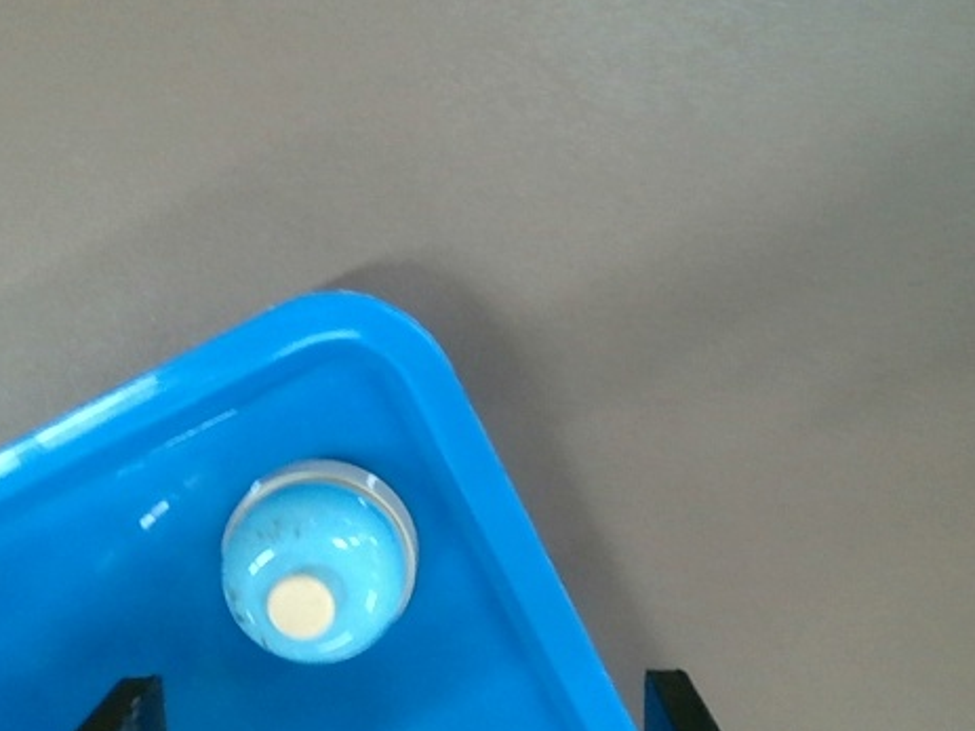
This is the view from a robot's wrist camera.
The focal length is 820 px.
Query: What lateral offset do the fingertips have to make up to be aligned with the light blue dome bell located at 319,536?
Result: left 30 mm
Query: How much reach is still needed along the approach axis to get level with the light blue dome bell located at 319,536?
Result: 84 mm
